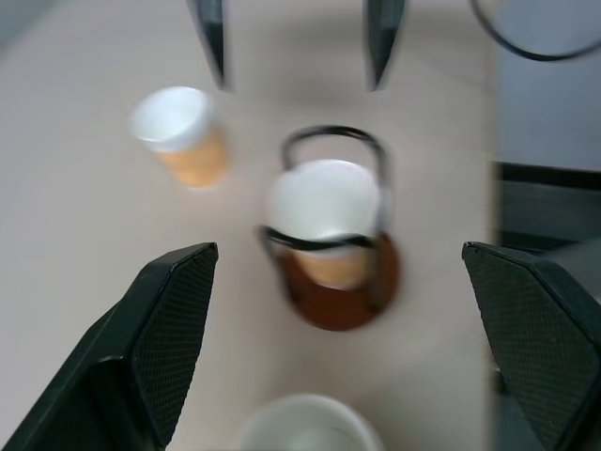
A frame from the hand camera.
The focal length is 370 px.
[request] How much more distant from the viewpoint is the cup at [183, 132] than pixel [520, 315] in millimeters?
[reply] 252 mm
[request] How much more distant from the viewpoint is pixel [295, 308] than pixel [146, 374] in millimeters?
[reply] 241 mm
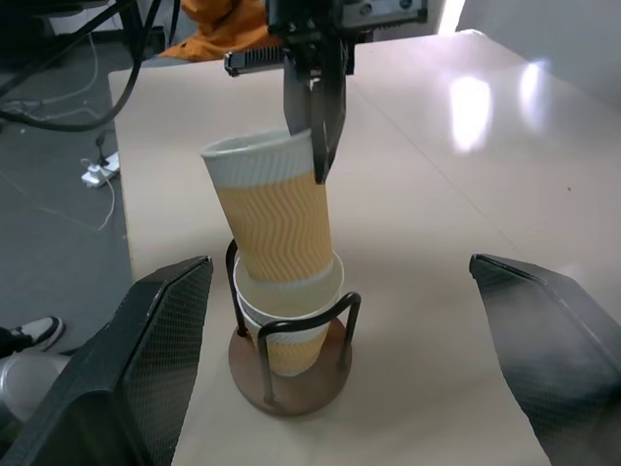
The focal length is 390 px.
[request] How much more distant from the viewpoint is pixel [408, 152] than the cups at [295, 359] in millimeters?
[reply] 250 mm
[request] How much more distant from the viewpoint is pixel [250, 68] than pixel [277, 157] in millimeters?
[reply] 34 mm
